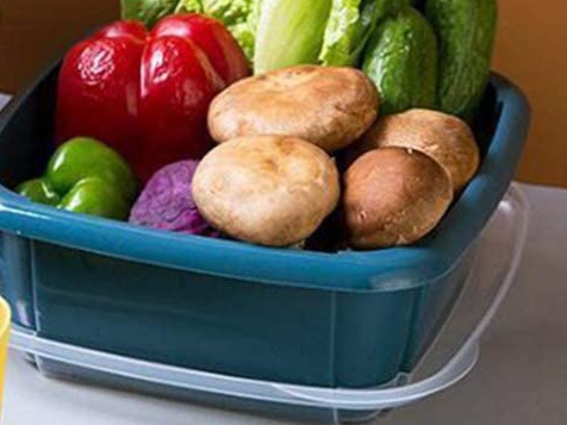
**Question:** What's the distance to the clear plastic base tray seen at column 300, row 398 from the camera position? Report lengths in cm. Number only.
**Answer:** 130.5

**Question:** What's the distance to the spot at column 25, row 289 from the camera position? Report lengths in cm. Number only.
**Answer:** 133.7

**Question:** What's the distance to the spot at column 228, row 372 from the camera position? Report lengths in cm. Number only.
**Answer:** 132.1

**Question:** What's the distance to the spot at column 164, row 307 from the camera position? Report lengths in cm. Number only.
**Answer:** 131.1

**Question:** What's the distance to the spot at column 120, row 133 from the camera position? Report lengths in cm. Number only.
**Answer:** 138.5

